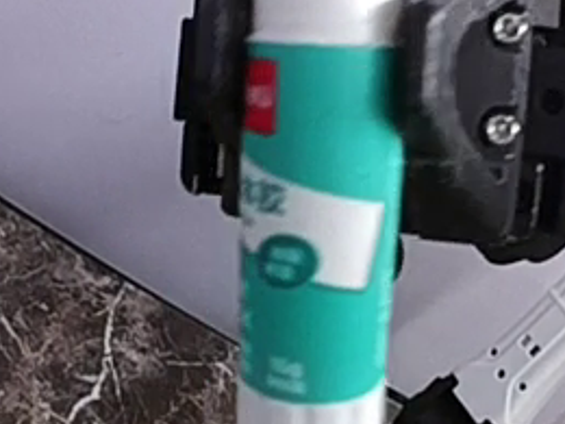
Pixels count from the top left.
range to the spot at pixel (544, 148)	0.172 meters
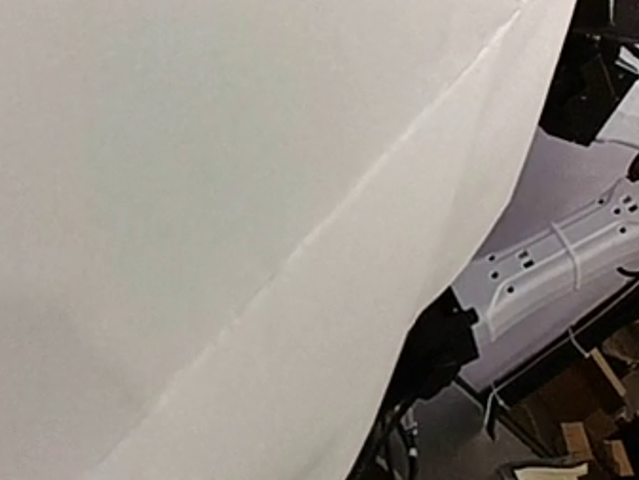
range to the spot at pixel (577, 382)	3.463 meters
